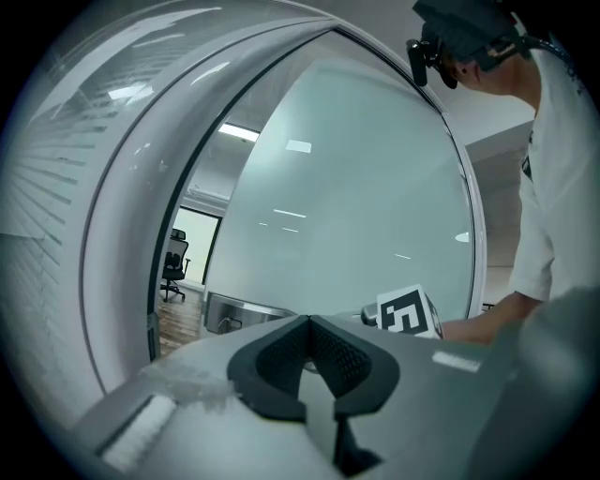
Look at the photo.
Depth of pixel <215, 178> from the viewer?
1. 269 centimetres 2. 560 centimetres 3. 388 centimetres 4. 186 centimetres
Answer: 1.
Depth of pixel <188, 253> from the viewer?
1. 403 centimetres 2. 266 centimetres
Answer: 2.
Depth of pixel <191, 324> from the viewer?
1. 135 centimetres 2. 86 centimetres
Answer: 1.
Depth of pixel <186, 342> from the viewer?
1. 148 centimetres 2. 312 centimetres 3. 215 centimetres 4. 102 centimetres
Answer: 4.
